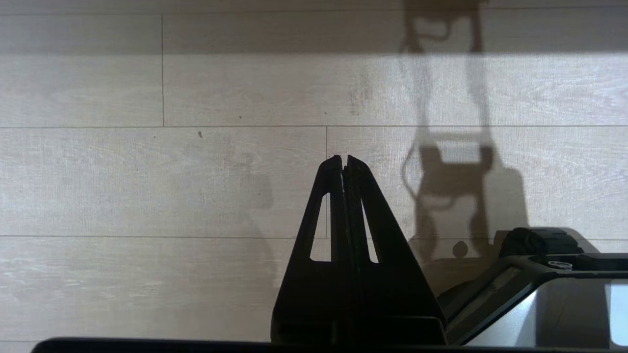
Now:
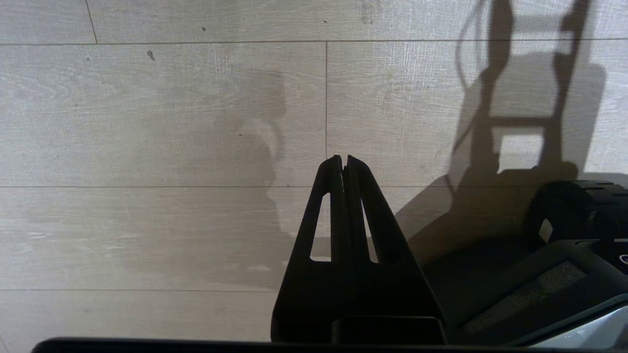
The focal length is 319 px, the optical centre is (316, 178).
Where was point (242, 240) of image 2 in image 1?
[252, 289]
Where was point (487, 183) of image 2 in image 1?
[455, 236]
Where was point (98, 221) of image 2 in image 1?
[129, 268]
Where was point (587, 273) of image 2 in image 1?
[523, 269]
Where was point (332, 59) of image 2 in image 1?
[330, 138]
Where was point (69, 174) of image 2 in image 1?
[116, 225]
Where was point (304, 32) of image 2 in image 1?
[310, 120]
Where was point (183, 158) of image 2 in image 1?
[211, 212]
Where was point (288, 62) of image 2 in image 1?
[298, 140]
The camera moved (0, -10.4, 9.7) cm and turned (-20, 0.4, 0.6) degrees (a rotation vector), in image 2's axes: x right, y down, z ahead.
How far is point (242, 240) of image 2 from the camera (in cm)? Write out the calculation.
Match in image 1: (252, 289)
Lens distortion: small
Without the rotation = (252, 289) rotated by (20, -0.4, -0.6) degrees = (254, 174)
Parallax in y = 174 - 240 = -66 px
Pixels from centre = 174 - 178 = -4 px
Depth = (focal length · move down - pixels from centre · move ahead) / parallax = (319 · (-10.4) - (-4) · 9.7) / (-66) = (-3317.6 - (-38.8)) / (-66) = -3278.8 / (-66) = 49.7 cm
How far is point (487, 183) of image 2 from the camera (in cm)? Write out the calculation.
Match in image 1: (455, 236)
Lens distortion: small
Without the rotation = (455, 236) rotated by (20, -0.4, -0.6) degrees = (452, 122)
Parallax in y = 122 - 183 = -61 px
Pixels from centre = 122 - 178 = -56 px
Depth = (focal length · move down - pixels from centre · move ahead) / parallax = (319 · (-10.4) - (-56) · 9.7) / (-61) = (-3317.6 - (-543.2)) / (-61) = -2774.4 / (-61) = 45.5 cm
